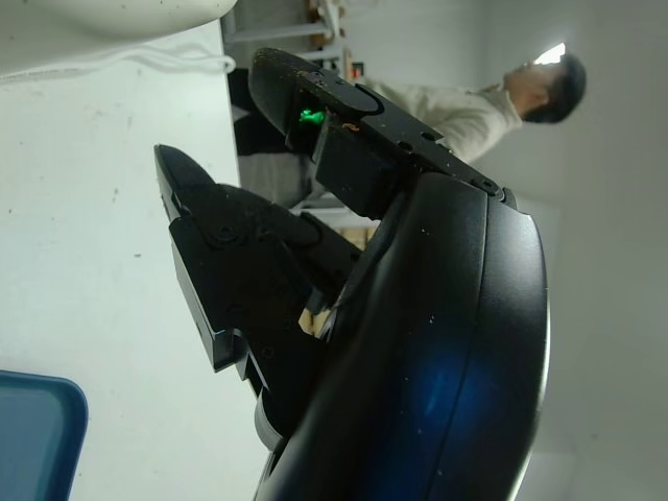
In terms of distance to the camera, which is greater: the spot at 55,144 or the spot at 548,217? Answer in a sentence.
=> The spot at 548,217 is the more distant one.
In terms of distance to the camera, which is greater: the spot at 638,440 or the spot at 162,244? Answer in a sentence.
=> The spot at 638,440 is the more distant one.
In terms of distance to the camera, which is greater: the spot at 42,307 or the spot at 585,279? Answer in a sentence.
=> The spot at 585,279 is the more distant one.
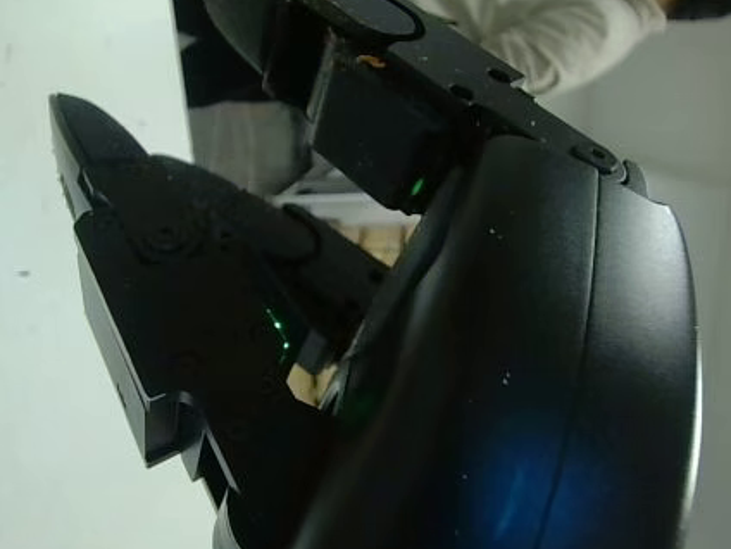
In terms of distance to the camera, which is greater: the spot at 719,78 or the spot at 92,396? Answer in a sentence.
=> The spot at 719,78 is the more distant one.
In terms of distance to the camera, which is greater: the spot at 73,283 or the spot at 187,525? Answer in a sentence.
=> The spot at 187,525 is the more distant one.
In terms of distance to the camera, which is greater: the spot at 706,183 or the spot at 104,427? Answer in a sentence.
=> The spot at 706,183 is the more distant one.
